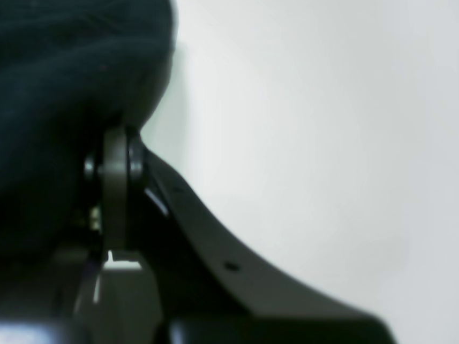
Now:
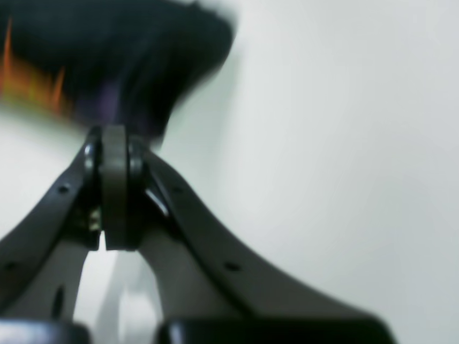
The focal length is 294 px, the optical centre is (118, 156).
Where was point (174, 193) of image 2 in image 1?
on the gripper
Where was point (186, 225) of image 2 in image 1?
on the gripper
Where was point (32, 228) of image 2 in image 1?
on the gripper
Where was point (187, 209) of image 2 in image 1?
on the gripper
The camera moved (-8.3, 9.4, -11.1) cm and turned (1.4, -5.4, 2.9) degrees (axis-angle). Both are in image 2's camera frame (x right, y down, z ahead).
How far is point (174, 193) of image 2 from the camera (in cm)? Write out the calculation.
Same point in image 1: it moves with the camera, so can't triangulate
Depth by eye ≈ 8.1 cm
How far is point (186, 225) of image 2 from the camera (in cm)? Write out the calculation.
Same point in image 1: it moves with the camera, so can't triangulate
Depth by eye ≈ 6.8 cm
